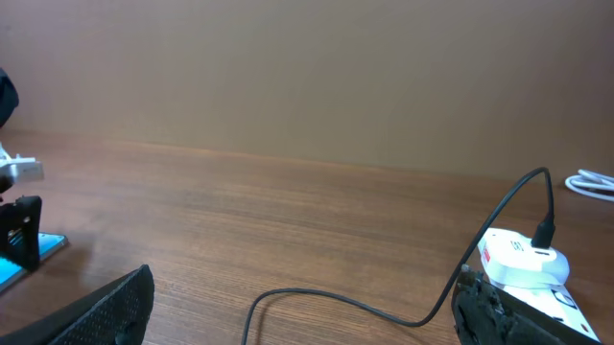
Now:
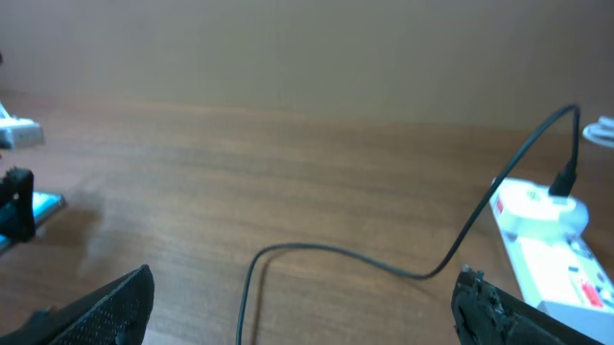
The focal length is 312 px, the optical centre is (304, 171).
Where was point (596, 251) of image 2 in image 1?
[579, 301]
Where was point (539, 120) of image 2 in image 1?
[524, 170]
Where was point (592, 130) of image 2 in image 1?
[573, 181]
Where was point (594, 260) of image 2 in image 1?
[578, 310]
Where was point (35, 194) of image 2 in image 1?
[41, 233]
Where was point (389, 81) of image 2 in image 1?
[382, 131]
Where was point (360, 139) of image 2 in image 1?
[356, 185]
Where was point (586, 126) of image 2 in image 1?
[567, 178]
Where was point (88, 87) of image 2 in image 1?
[97, 128]
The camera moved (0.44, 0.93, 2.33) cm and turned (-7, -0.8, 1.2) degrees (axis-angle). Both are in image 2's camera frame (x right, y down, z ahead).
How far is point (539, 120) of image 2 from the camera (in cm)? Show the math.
In image 1: (524, 170)
Lens distortion: small
Corrected for the turn = (524, 170) rotated by (7, 0.8, -1.2) degrees = (532, 127)
Disparity in x = 532 − 539 = -7 px, too small to triangulate
Estimated depth ≈ 52.4 cm
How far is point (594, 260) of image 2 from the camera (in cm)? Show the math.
In image 1: (578, 310)
Lens distortion: small
Corrected for the turn = (578, 310) rotated by (7, 0.8, -1.2) degrees = (576, 262)
Disparity in x = 576 − 594 = -18 px
Pixels from centre = 576 − 304 = 272 px
Depth = (focal length × move right − pixels from centre × move ahead) / disparity = (312 × 0.44 − 272 × 2.33) / (-18) = (137.28 − 633.76) / (-18) = -496.48 / (-18) = 27.6 cm
